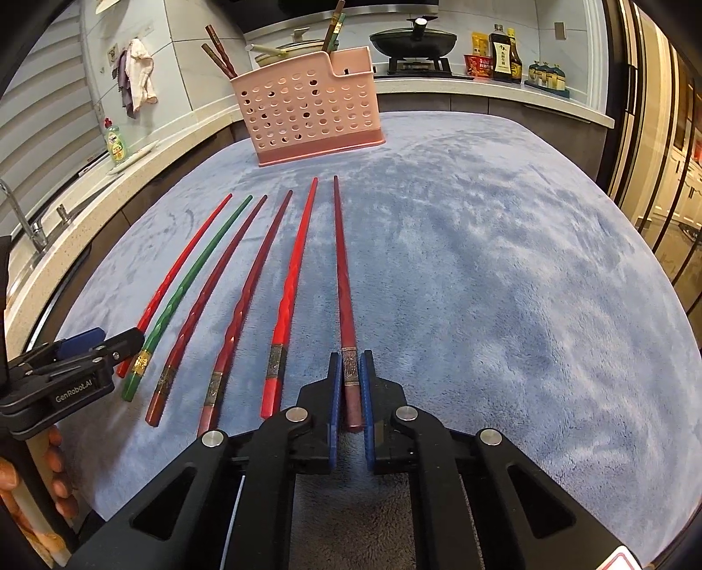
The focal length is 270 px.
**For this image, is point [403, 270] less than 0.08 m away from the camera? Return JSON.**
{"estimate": false}

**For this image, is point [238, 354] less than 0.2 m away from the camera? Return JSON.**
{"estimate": true}

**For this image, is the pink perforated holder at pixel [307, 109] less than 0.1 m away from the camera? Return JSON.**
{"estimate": false}

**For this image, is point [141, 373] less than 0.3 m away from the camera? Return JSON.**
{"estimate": true}

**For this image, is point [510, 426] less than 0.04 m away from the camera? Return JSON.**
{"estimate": false}

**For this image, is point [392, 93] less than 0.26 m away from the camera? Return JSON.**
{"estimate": false}

